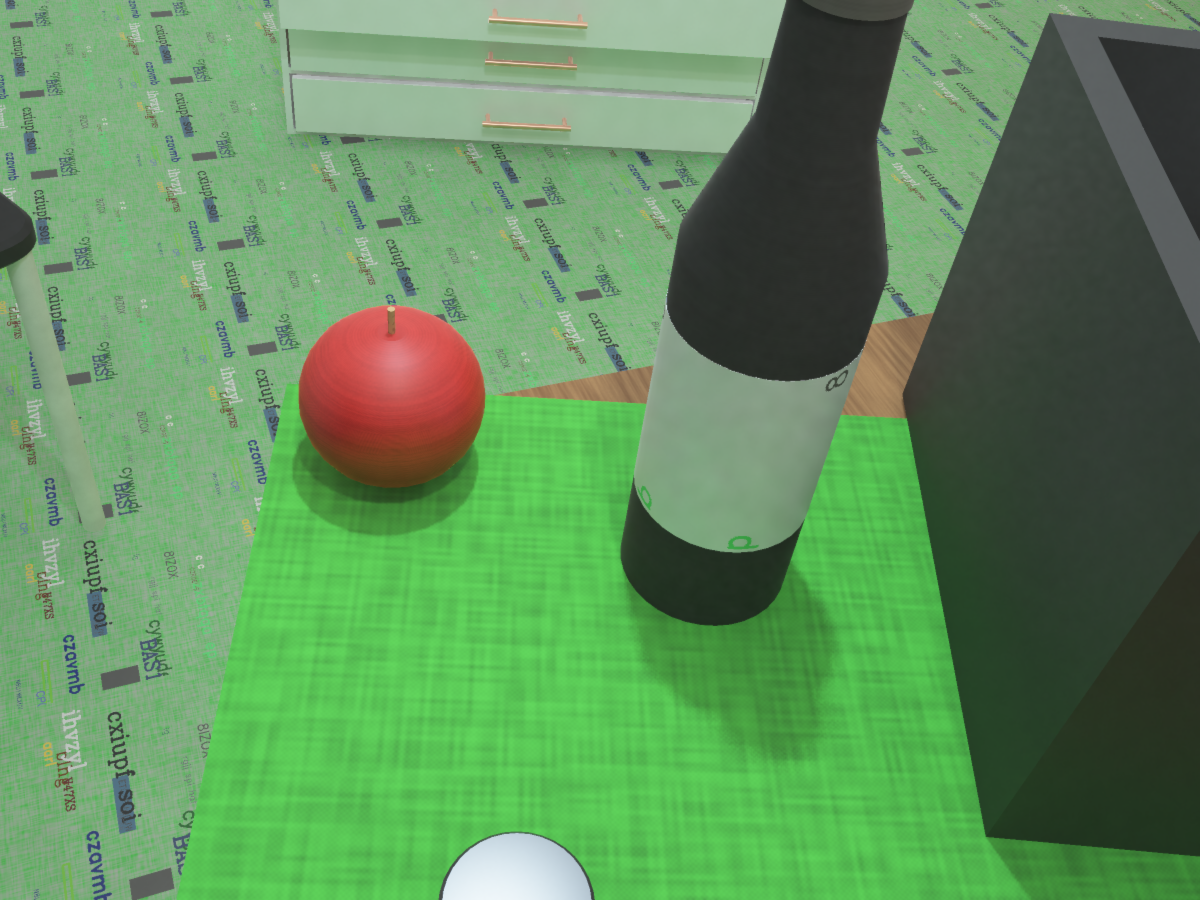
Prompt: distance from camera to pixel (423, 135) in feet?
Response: about 7.4 feet

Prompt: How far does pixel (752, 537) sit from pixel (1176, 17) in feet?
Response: about 10.2 feet

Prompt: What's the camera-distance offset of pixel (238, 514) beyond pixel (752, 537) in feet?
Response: about 4.0 feet

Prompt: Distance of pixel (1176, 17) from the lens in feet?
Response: about 9.8 feet

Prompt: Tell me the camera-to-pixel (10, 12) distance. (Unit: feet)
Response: about 8.0 feet

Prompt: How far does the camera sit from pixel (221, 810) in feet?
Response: about 1.2 feet

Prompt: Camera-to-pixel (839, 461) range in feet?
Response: about 1.6 feet

